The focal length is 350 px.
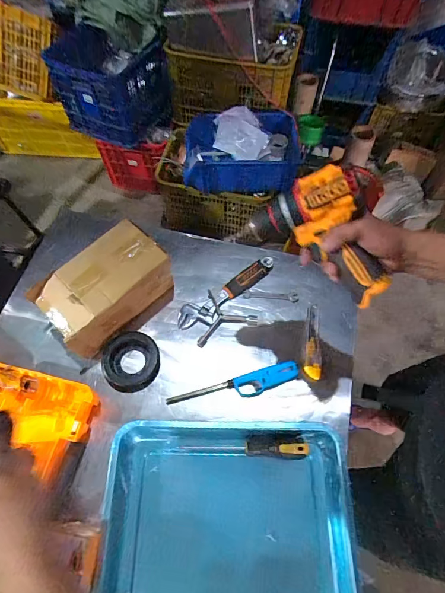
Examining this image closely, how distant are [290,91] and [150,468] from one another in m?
1.507

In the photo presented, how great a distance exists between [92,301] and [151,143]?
3.864 feet

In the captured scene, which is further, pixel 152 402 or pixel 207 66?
pixel 207 66

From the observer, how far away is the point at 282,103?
1.488m

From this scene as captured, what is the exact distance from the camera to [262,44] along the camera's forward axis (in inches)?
55.41

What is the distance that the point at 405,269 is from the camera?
448 millimetres

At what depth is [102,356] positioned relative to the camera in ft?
2.266

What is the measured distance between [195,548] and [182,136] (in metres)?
1.532

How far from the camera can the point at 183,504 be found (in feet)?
1.933

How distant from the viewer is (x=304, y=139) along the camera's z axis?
5.028 ft

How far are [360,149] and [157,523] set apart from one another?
1.958 meters

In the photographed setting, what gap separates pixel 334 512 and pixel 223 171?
117.3cm

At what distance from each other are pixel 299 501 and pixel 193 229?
133.6 cm

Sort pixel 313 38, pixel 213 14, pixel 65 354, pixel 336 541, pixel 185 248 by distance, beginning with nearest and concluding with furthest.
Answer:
pixel 336 541 → pixel 65 354 → pixel 185 248 → pixel 213 14 → pixel 313 38

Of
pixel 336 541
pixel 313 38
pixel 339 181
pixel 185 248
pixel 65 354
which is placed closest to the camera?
pixel 339 181

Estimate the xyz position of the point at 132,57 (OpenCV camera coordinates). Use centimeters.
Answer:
(-39.5, -104.5, 150.7)

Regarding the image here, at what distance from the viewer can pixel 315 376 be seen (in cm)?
67.6

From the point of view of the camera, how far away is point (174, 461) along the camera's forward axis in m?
0.608

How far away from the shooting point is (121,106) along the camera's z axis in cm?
144.7

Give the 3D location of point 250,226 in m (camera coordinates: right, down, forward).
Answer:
(0.132, -0.327, 1.619)

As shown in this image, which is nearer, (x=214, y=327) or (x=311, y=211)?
(x=311, y=211)

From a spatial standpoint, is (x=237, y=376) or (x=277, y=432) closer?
(x=277, y=432)

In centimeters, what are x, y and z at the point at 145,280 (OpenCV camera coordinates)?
(-14.3, -2.9, 64.5)
